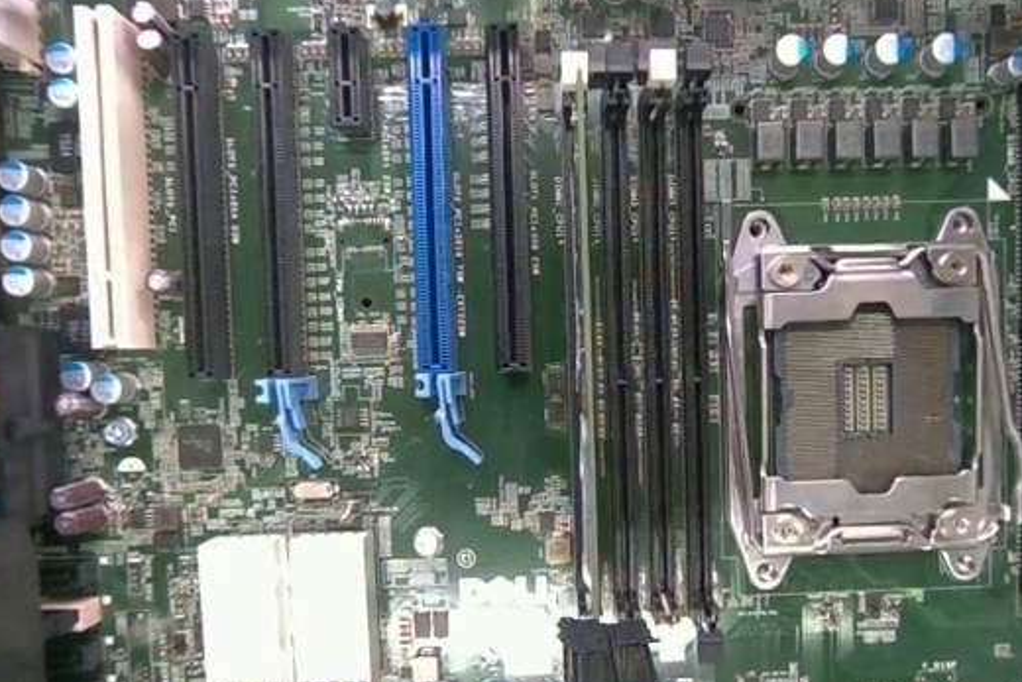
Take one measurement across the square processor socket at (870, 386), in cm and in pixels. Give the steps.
True size ≈ 8.3 cm
Edges: (864, 247), (879, 551)
Size in the image = √((879 − 864)² + (551 − 247)²) = 304 px
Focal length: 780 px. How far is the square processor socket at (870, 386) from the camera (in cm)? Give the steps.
Depth = focal length × true size ÷ size in the image = 780 × 8.3 ÷ 304 = 21.3 cm
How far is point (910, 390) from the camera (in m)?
0.211
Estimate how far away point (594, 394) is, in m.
0.211
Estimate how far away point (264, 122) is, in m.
0.202
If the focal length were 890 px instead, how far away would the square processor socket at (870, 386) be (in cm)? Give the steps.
Depth = focal length × true size ÷ size in the image = 890 × 8.3 ÷ 304 = 24.3 cm
